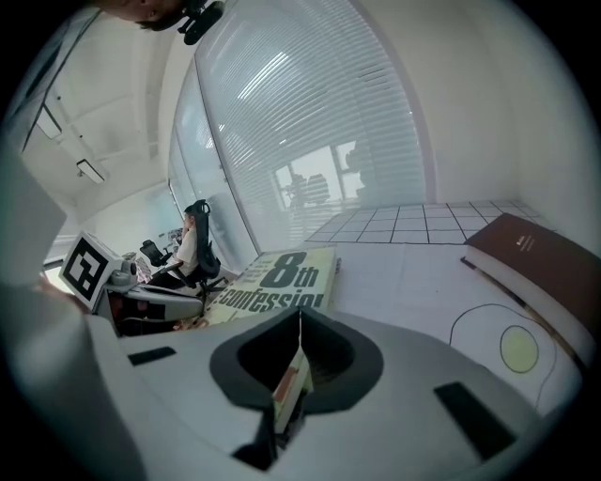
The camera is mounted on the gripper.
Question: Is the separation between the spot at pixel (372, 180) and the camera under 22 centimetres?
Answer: No.

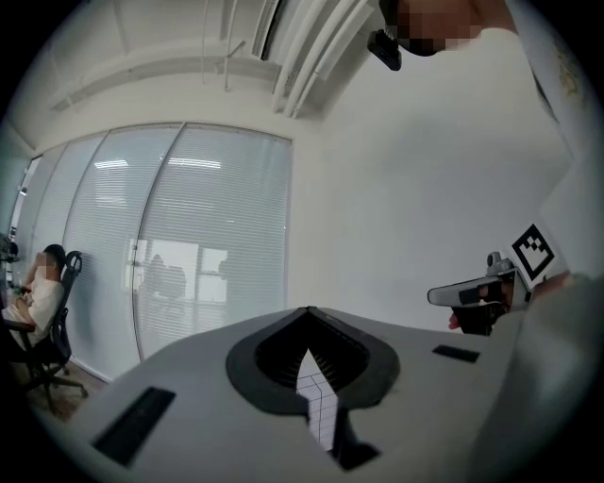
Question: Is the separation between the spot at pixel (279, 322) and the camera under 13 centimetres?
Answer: Yes.

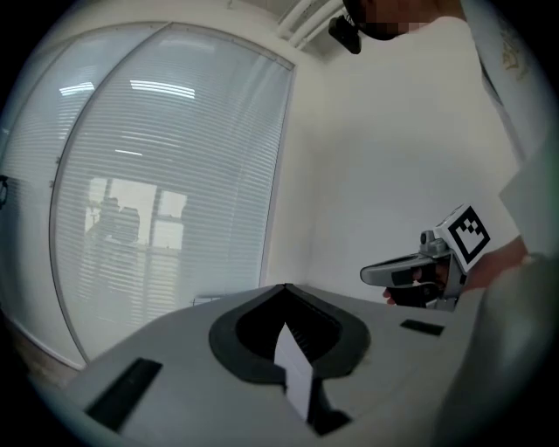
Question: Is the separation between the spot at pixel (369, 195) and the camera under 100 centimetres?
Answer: Yes.

